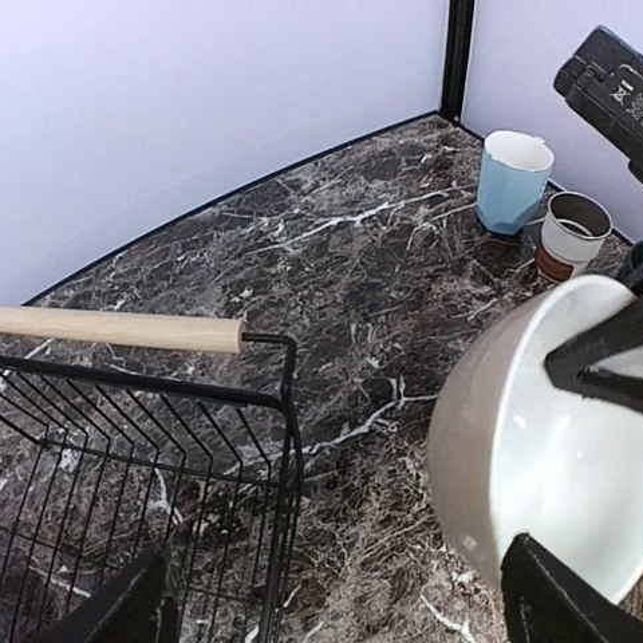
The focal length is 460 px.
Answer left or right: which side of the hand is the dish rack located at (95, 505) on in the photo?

Left.

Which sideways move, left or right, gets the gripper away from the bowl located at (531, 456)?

Left.

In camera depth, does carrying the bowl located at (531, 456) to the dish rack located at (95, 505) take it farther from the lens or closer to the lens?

Farther.

